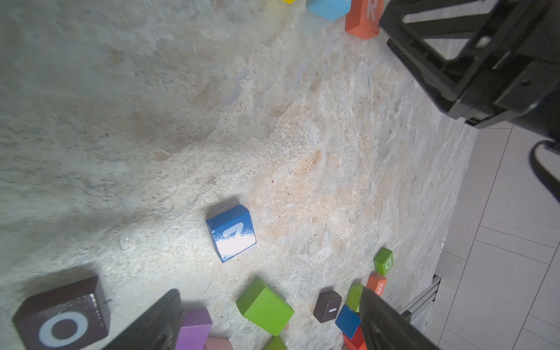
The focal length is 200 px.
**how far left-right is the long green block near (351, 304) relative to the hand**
4.5 in right, more or less.

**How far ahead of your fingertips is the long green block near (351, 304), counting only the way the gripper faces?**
About 4.6 in along the axis.

